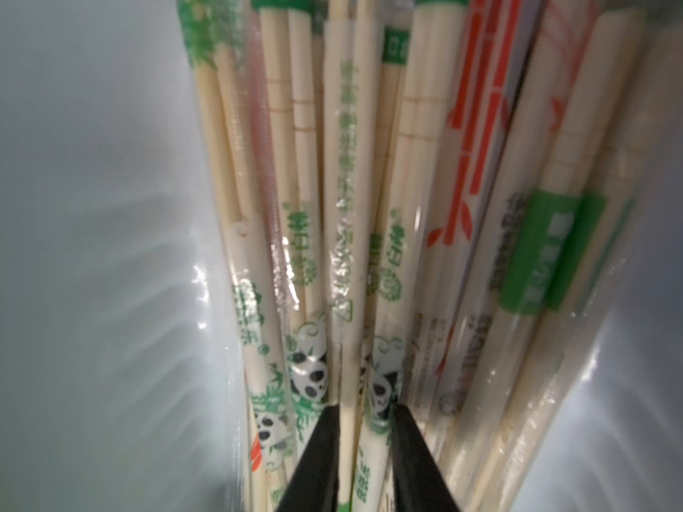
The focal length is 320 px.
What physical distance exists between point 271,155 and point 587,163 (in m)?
0.068

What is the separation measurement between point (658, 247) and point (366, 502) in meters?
0.106

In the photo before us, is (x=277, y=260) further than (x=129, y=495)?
No

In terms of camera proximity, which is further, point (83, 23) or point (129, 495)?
point (129, 495)

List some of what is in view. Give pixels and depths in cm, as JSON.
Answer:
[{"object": "chopsticks", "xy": [347, 200], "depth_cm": 7.3}]

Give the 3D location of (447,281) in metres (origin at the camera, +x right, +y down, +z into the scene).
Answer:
(0.026, 0.006, 0.078)

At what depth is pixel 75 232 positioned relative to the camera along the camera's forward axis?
0.077m

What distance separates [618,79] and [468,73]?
1.13 inches

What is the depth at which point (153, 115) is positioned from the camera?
8.3cm

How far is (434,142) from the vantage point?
0.065m

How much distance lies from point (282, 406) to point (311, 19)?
0.302 ft

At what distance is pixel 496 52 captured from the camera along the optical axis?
0.062m

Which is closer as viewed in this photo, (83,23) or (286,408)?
(83,23)

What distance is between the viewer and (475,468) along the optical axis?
95mm

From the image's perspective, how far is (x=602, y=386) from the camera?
0.294 ft

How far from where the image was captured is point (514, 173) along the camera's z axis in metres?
0.069

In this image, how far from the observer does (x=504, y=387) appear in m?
0.084

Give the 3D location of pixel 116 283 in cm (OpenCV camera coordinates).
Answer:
(-6.0, 0.7, 8.9)
